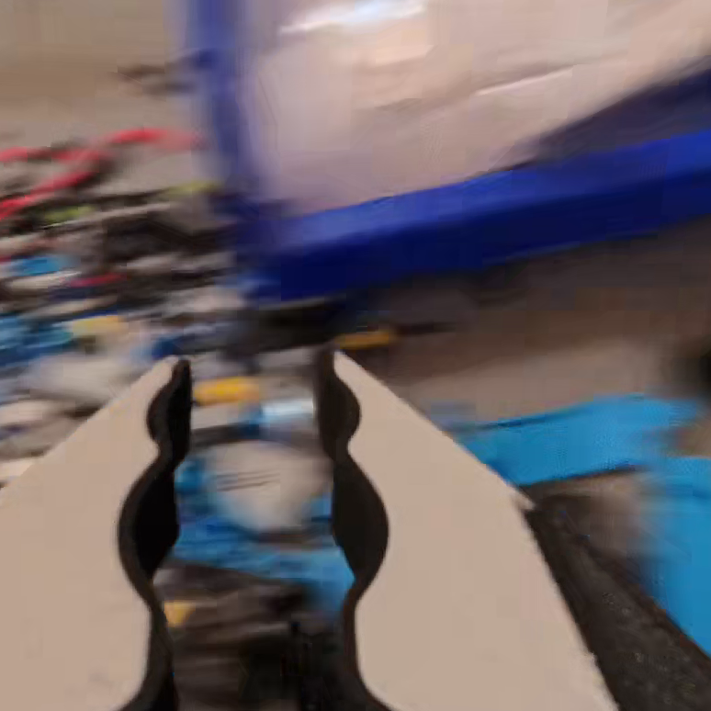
Q1. Please report the distance between the lens and the surface at 117,277.
A1. 29 centimeters

Q2. What is the distance between the surface at 117,277 and the surface at 224,386, measured point to point?
A2. 7 centimeters

Q3. what is distance of the surface at 267,561 to the camera
A3. 23 centimeters

Q4. How far away does the surface at 134,227 sit from the point where this was shot?
A4. 30 centimeters

Q5. Estimate the camera's range to the surface at 351,177.
A5. 27 centimeters

Q6. Report the depth value at the surface at 224,386.
A6. 26 centimeters

